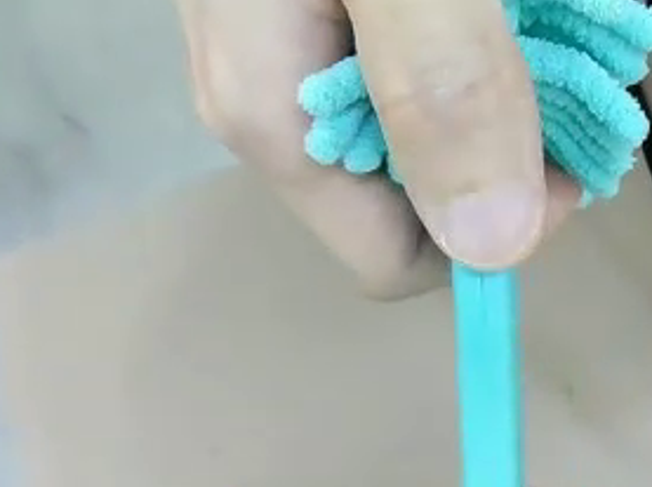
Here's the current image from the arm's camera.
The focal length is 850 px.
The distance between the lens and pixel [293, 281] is 46.2 centimetres.
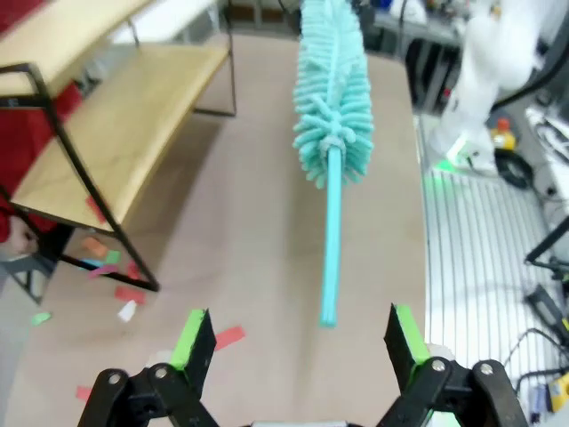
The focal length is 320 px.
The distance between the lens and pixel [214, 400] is 36.2 centimetres.
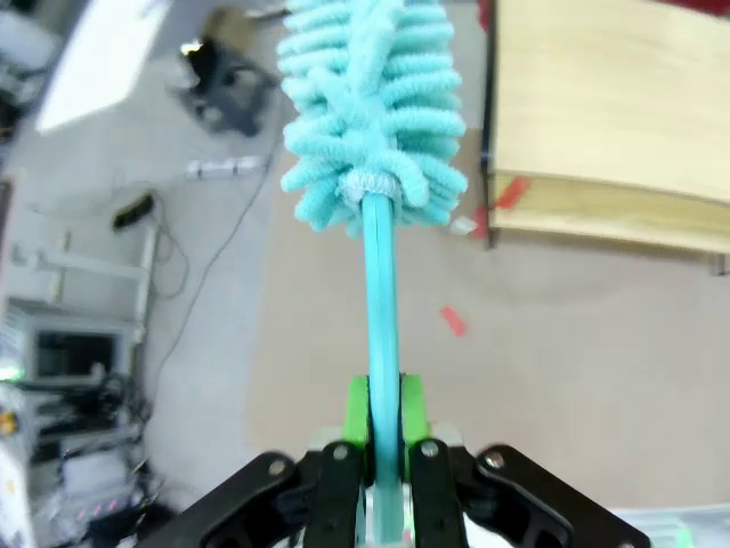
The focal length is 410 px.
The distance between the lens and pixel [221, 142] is 194.5 centimetres.
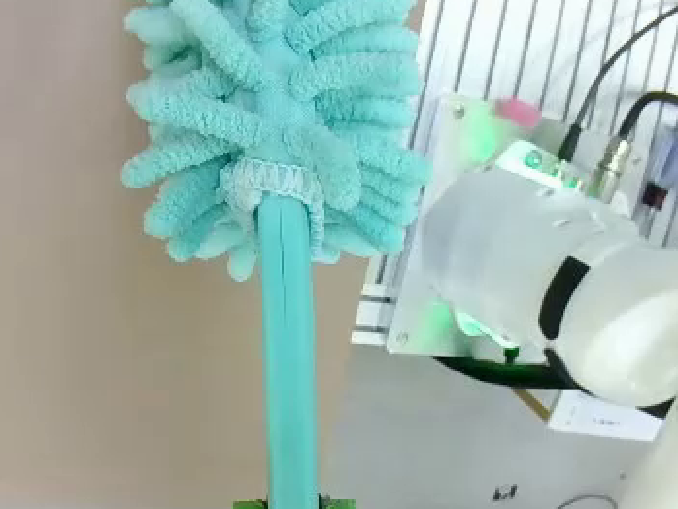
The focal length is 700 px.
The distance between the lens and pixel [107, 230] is 40.1 centimetres.
